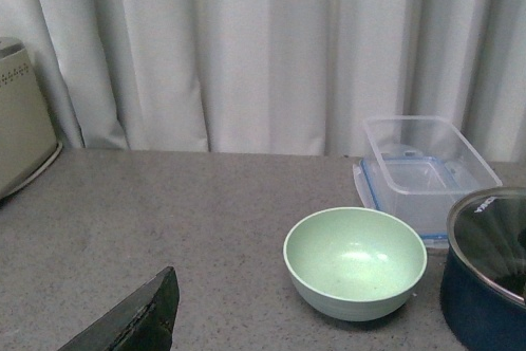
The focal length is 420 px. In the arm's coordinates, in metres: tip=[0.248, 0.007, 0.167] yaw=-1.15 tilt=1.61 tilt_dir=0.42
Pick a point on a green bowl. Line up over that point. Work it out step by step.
Green bowl: at (356, 260)
Spot straight below the gripper: below the image
Gap right in the image ~ 0.038 m
Gap up in the image ~ 0.283 m
Image right, in the arm's axes = (cos(yaw), sin(yaw)) = (cos(-1.15), sin(-1.15)) = (0.408, -0.913)
Image up, in the arm's axes = (-sin(yaw), cos(yaw)) = (0.913, 0.408)
Move = gap right * image right + gap up * image up = 0.038 * (0.408, -0.913) + 0.283 * (0.913, 0.408) = (0.274, 0.081) m
New position = tip + move = (0.248, 0.007) + (0.274, 0.081) = (0.522, 0.088) m
Length of the move = sqrt(0.274**2 + 0.081**2) = 0.286 m
Lined up before the move (within 0.02 m)? 0.286 >= 0.02, so no
